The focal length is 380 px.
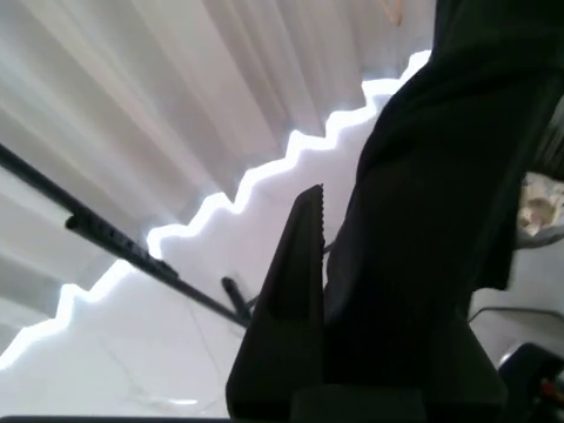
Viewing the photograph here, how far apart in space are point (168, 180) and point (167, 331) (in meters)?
0.468

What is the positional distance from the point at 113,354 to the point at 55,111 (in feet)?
2.416

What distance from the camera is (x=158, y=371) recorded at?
1.141m

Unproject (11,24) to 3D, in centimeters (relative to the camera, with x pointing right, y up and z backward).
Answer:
(-51.1, 35.6, -75.0)

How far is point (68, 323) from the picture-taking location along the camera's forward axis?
4.227 ft

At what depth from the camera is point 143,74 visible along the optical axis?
0.936 meters

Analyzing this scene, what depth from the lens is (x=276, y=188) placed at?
53.04 inches

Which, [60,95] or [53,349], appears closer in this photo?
[60,95]

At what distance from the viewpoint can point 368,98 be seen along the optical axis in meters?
1.336

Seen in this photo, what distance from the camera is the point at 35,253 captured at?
3.730 ft

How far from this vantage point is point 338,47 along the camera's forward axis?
1.142 meters

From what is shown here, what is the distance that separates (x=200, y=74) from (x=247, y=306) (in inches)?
26.33

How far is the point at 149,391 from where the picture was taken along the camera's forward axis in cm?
111.9

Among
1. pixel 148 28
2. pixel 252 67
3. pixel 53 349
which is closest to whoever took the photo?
pixel 148 28

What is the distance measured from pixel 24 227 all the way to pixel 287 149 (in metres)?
0.808

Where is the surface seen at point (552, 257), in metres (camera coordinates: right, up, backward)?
(0.747, -0.128, -0.989)

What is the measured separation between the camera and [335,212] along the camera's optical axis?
1.242m

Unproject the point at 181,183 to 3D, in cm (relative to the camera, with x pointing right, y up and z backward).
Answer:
(-31.6, 8.7, -123.1)

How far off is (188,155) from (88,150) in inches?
10.35

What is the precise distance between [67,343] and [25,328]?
13.7cm

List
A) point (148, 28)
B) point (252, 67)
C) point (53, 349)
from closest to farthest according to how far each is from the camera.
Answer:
1. point (148, 28)
2. point (252, 67)
3. point (53, 349)

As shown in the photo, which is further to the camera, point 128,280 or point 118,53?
point 128,280
